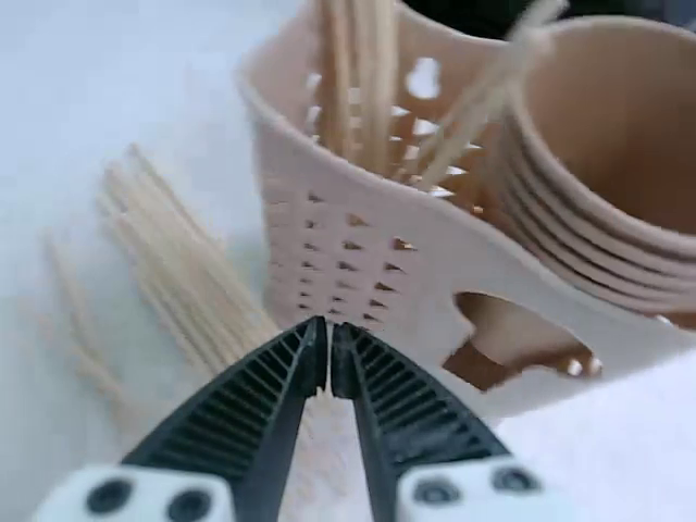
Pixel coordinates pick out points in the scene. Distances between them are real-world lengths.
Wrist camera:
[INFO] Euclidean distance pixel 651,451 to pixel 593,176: 0.18m.
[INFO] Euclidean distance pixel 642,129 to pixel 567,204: 0.06m.
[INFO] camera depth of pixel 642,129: 0.15m.
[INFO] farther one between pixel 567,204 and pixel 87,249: Pixel 87,249.
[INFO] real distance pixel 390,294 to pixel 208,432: 0.10m.
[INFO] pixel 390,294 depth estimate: 0.18m.
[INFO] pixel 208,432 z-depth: 0.09m.
